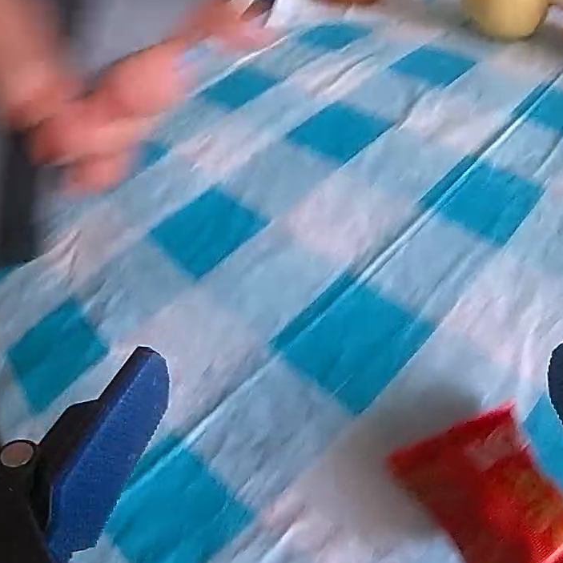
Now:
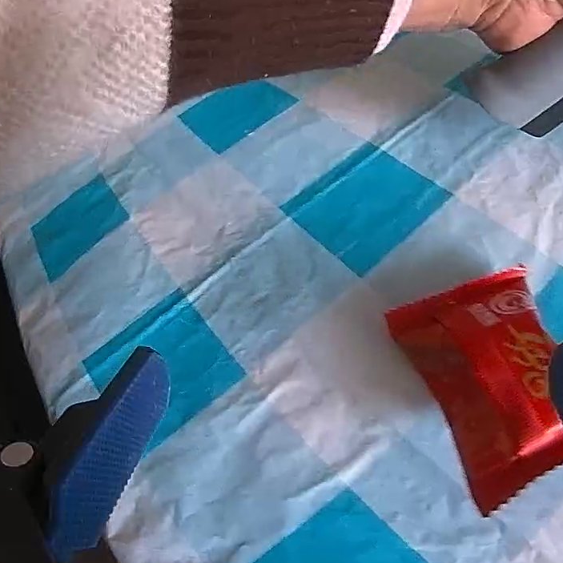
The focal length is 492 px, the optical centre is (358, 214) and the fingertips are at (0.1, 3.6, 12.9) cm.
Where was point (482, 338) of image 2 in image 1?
[482, 476]
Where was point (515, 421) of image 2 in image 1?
[520, 550]
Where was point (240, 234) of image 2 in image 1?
[230, 372]
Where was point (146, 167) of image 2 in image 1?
[120, 293]
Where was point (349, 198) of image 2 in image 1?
[335, 333]
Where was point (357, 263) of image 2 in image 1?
[353, 400]
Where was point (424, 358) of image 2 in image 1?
[428, 494]
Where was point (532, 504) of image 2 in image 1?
out of view
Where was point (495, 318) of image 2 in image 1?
[492, 458]
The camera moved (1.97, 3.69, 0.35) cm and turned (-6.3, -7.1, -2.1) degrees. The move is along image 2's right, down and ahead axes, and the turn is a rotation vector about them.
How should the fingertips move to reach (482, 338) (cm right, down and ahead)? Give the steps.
Same point in image 1: (482, 476)
Lens distortion: too large to triangulate
Depth by eye: about 14.2 cm
Right of the camera: about 3.8 cm
Down from the camera: about 3.8 cm
Offset = (right, down, depth) - fingertips = (3.8, 3.8, 14.2) - (0.1, 3.6, 12.9) = (3.7, 0.2, 1.3) cm
Would the fingertips close on that exact spot? maybe
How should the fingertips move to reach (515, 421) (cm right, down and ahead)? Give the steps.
Same point in image 1: (520, 550)
Lens distortion: too large to triangulate
Depth by eye: about 12.1 cm
Right of the camera: about 4.3 cm
Down from the camera: about 5.7 cm
Offset = (right, down, depth) - fingertips = (4.3, 5.7, 12.1) - (0.1, 3.6, 12.9) = (4.2, 2.1, -0.8) cm
Would the fingertips close on that exact spot? maybe
